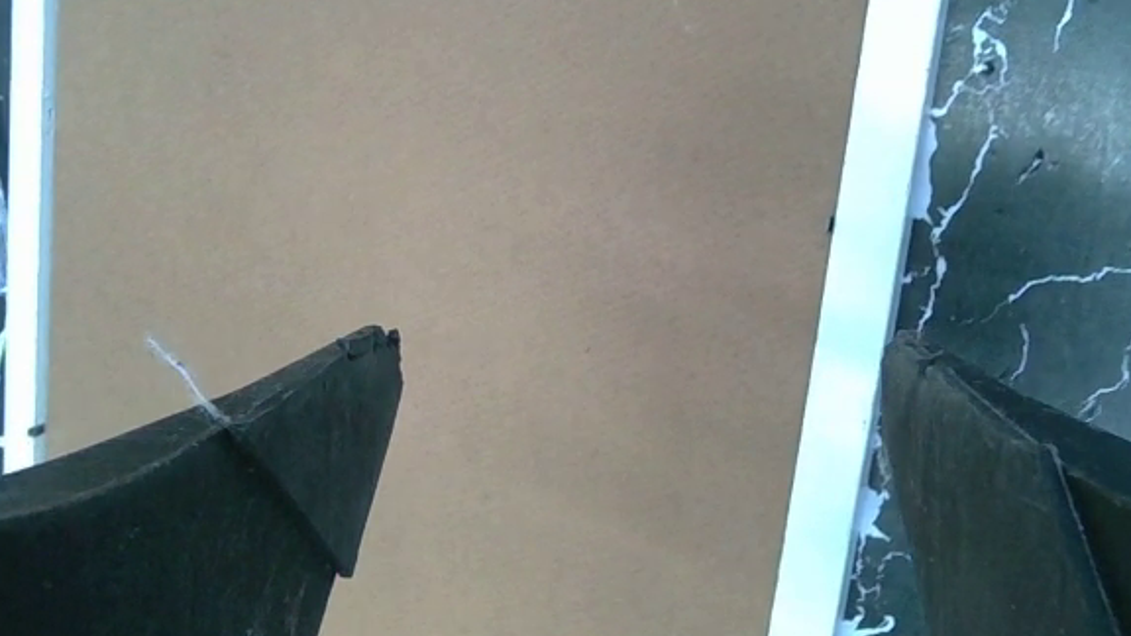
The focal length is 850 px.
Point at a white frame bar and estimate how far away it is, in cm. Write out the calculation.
Position in the image: (825, 458)
Endpoints: (836, 231), (906, 242)
Size in pixels = √((906 - 836)² + (242 - 231)²) = 71 px
True size ≈ 1.8 cm
Depth = focal length · true size / size in pixels = 850 · 1.8 / 71 = 21.5 cm
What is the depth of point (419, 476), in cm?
28.5
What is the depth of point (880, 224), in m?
0.223
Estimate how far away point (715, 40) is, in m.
0.237
